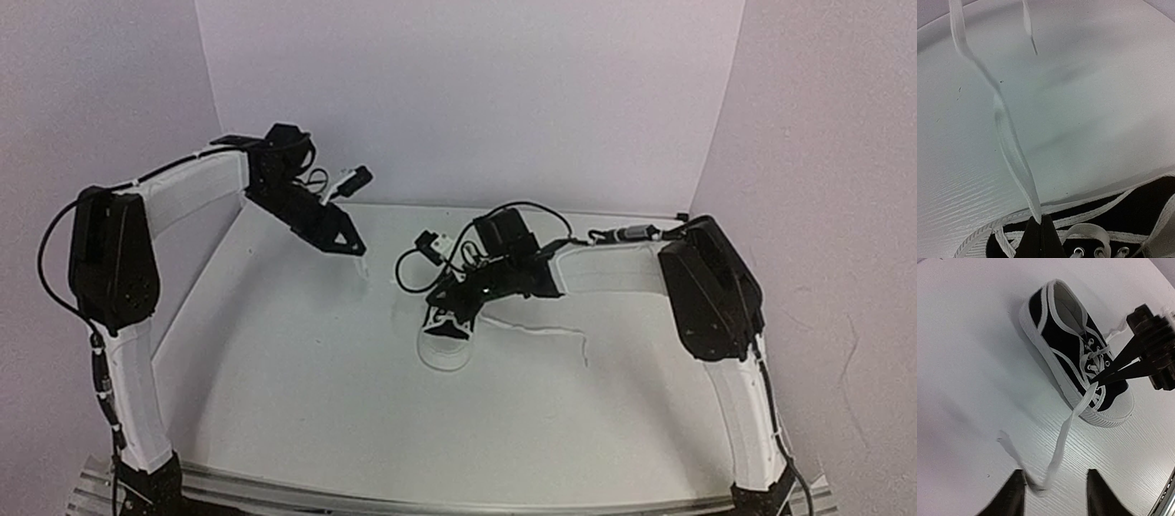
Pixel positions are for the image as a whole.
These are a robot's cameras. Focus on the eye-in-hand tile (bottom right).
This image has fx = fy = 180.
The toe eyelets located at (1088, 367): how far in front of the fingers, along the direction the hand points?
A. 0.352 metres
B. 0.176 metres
B
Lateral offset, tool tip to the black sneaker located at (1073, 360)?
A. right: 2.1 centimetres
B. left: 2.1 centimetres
A
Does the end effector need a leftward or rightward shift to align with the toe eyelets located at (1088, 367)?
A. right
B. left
A
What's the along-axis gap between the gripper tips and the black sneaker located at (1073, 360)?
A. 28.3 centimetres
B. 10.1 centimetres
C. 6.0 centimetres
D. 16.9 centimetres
D
